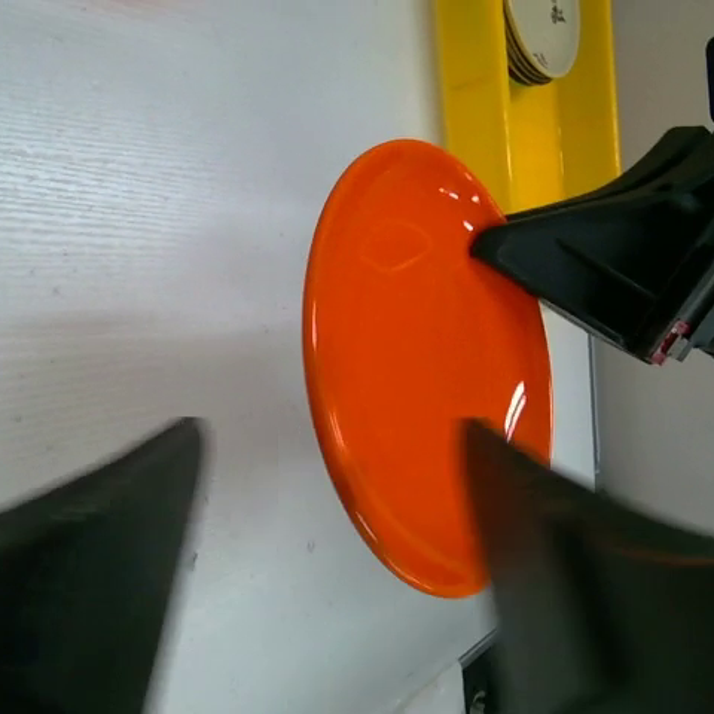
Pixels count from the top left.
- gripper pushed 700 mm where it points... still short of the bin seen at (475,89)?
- No.
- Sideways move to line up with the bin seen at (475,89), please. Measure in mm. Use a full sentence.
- The TCP must translate sideways to align with the bin seen at (475,89), by 107 mm right.
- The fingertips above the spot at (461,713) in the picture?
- Yes.
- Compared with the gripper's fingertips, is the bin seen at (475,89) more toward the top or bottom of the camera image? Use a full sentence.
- The bin seen at (475,89) is nearer the top of the camera image than the gripper's fingertips.
